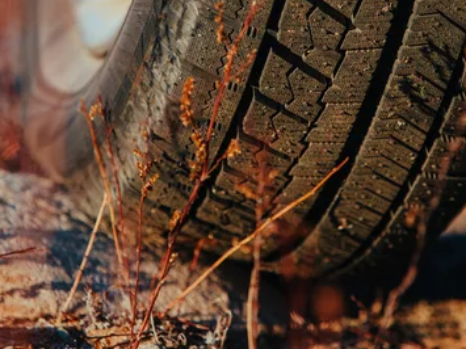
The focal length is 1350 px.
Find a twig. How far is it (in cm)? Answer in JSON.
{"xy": [254, 236], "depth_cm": 59.7}
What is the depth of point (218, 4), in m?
0.550
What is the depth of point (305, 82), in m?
0.565
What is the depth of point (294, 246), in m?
0.640
